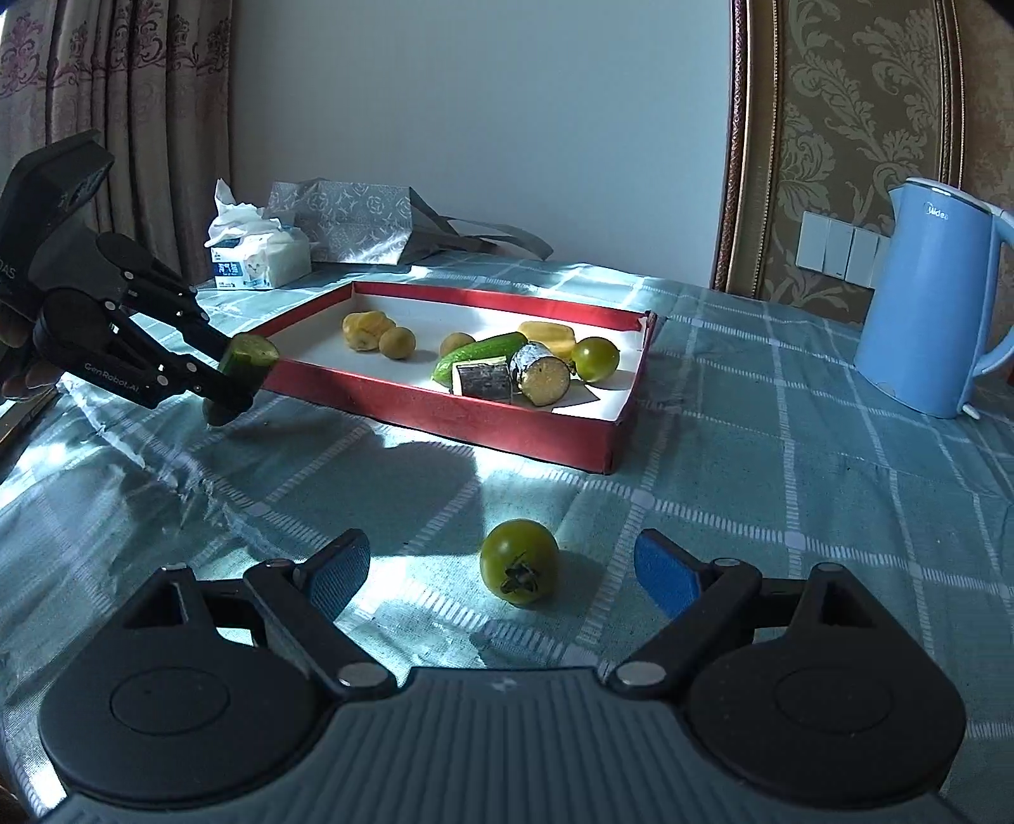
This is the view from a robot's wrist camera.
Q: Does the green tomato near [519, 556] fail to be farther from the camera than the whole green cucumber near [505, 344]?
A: yes
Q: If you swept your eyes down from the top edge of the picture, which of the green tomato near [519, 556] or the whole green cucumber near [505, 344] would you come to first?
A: the whole green cucumber
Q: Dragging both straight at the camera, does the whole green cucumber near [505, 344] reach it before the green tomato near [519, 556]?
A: no
